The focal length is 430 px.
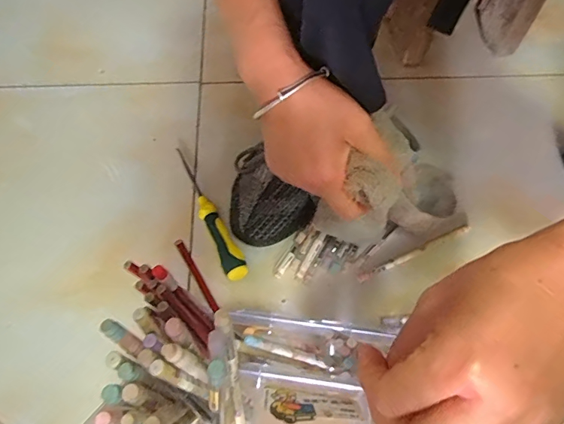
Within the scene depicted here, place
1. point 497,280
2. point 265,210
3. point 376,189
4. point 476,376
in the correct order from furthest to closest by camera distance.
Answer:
point 265,210, point 376,189, point 497,280, point 476,376

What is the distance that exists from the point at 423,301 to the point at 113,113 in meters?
0.53

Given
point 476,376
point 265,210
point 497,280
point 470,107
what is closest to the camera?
point 476,376

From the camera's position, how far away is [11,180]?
54.0 cm

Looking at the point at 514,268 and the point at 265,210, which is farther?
the point at 265,210

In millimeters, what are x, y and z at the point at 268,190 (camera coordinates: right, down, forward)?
(-16, -25, 495)

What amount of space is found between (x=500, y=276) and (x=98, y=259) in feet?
1.47

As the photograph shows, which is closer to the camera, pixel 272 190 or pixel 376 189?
pixel 376 189

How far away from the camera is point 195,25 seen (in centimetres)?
73.9

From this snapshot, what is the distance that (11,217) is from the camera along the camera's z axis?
0.52m

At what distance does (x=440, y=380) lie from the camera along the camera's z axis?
7.21 inches

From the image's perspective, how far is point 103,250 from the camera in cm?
51.3

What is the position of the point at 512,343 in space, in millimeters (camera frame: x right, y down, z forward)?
(97, 55, 180)

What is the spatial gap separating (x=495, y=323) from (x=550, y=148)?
48.8 centimetres

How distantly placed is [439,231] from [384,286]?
10.4cm

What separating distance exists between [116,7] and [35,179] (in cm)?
40.5

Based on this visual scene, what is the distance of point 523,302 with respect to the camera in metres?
0.19

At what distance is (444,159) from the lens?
0.57 m

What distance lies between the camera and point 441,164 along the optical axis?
0.56m

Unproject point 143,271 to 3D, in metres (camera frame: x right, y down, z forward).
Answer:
(-0.098, 0.042, 0.300)

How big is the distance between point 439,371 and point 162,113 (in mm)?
532

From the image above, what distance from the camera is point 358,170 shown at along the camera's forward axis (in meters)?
0.31

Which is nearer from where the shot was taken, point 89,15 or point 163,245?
point 163,245
